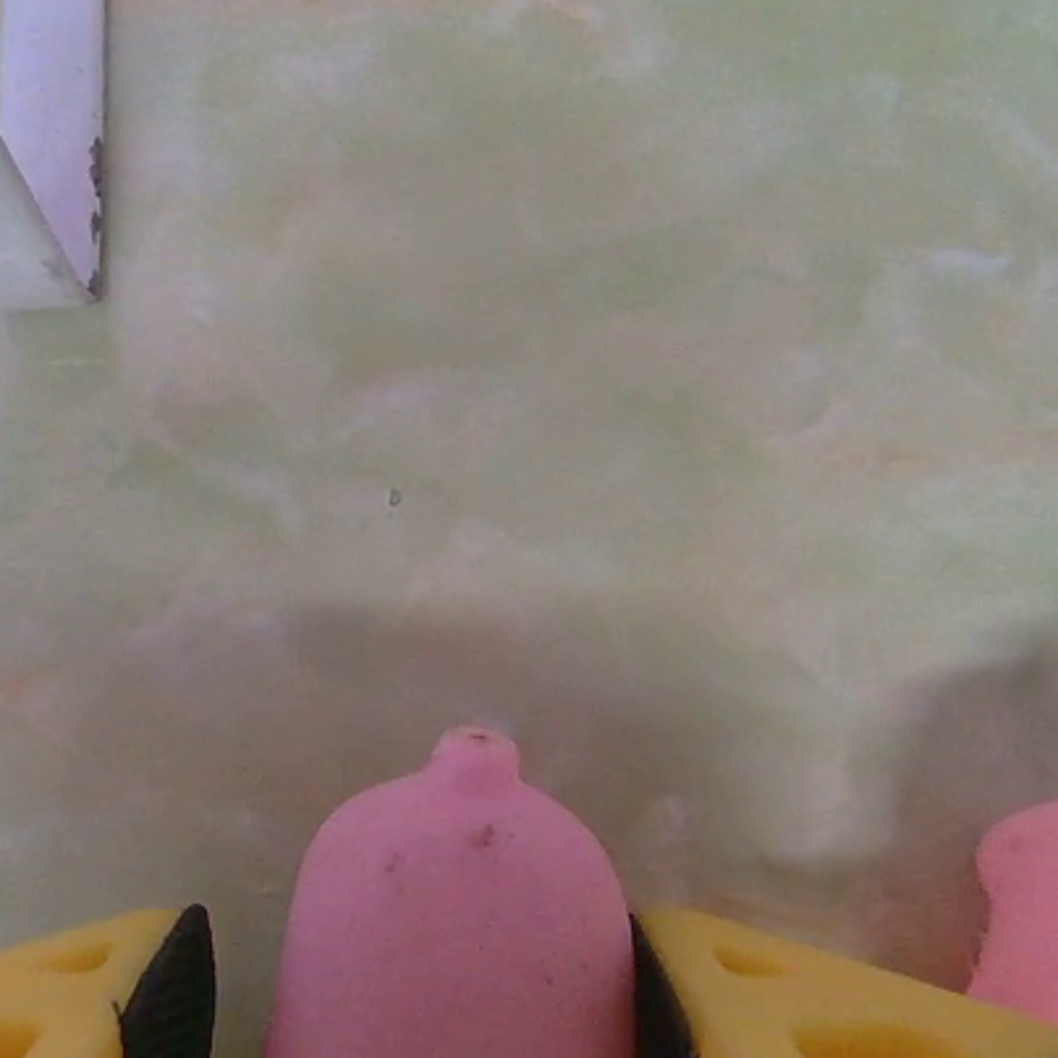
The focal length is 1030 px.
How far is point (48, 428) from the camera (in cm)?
11.2
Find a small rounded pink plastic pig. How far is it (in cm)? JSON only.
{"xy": [449, 1038], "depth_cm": 7.6}
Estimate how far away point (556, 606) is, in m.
0.108
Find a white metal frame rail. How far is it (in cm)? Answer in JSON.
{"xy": [1, 195], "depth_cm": 9.1}
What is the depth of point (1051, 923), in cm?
8.2
